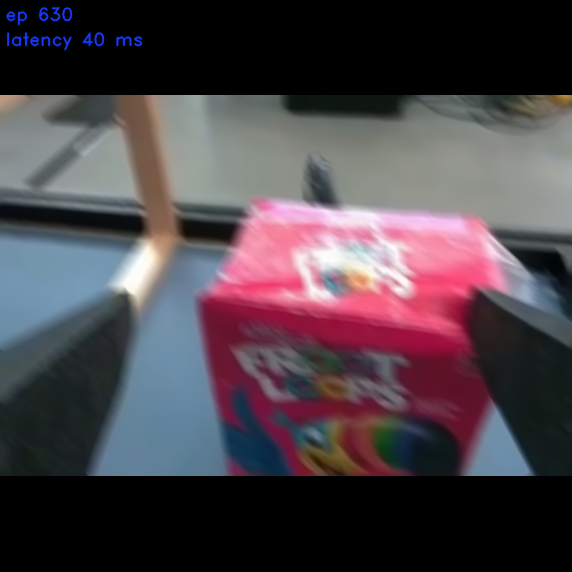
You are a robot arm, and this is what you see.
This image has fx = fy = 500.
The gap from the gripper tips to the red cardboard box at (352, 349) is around 1.3 cm.
